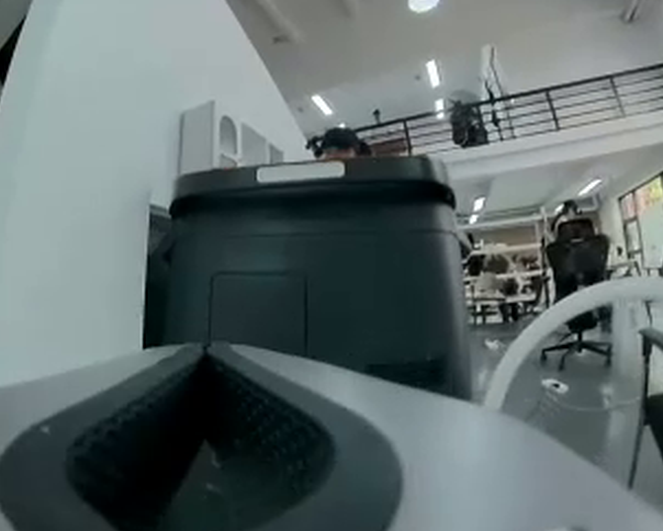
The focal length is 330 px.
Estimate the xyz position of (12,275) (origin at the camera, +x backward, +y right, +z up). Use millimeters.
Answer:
(-280, -369, -36)

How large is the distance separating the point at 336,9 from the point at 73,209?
22.889ft

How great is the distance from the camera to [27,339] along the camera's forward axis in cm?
30.5

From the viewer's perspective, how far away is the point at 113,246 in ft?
1.402

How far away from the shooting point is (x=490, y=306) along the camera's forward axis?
603.0cm

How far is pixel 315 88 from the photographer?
6015mm

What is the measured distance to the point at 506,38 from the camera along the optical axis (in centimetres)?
510.6

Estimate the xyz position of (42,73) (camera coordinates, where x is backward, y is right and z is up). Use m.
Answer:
(-0.279, -0.379, 0.251)

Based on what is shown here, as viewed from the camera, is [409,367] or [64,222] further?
[409,367]

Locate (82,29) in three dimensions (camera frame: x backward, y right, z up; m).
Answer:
(-0.324, -0.368, 0.362)

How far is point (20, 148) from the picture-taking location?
0.272 meters

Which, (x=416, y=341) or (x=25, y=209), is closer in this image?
(x=25, y=209)

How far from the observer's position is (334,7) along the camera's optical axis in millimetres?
5355

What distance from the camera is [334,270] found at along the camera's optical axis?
1.734 feet

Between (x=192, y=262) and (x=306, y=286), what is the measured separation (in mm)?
201

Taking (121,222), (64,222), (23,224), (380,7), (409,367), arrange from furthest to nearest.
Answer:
(380,7), (409,367), (121,222), (64,222), (23,224)

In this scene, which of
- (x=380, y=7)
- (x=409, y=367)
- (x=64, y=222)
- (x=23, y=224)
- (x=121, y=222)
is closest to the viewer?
(x=23, y=224)

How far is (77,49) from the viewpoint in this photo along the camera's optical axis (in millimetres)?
323

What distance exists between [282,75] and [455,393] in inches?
273.37

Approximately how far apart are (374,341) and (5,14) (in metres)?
2.415

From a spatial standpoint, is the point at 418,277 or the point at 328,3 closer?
the point at 418,277

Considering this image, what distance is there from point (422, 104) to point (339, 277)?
6753 millimetres

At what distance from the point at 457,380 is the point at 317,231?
0.319 meters
